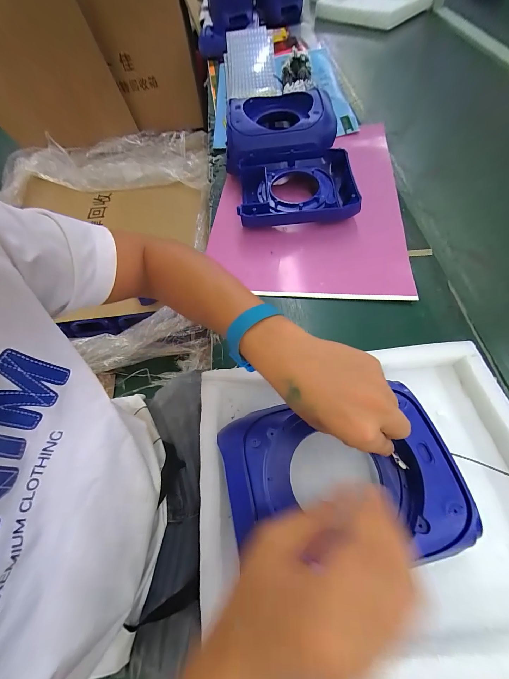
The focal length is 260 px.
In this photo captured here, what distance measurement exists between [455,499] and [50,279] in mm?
423

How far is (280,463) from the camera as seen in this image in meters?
0.286

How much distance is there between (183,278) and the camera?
318mm

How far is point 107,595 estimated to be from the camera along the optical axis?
0.285m

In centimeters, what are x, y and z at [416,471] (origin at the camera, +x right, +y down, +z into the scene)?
(15.9, 12.9, 25.6)

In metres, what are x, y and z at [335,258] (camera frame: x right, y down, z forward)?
(0.145, -0.144, 0.465)

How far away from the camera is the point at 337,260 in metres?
0.460

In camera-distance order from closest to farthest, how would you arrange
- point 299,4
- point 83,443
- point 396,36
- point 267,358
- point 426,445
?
1. point 267,358
2. point 426,445
3. point 83,443
4. point 396,36
5. point 299,4

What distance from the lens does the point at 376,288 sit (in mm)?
430

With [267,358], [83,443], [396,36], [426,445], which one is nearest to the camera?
[267,358]

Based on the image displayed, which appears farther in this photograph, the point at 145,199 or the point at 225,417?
the point at 145,199

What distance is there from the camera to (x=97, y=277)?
0.871ft

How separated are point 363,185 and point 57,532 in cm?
71.5

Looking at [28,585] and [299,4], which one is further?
[299,4]

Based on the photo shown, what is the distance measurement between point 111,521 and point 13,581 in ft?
0.303

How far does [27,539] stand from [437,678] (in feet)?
1.199

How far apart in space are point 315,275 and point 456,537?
365 mm

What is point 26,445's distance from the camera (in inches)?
9.75

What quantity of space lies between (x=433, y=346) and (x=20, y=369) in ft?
1.497

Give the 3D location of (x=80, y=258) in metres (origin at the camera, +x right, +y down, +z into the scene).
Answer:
(-0.171, -0.079, 0.254)

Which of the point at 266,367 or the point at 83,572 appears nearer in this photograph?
the point at 266,367

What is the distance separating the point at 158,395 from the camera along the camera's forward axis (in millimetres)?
489

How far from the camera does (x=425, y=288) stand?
16.90 inches
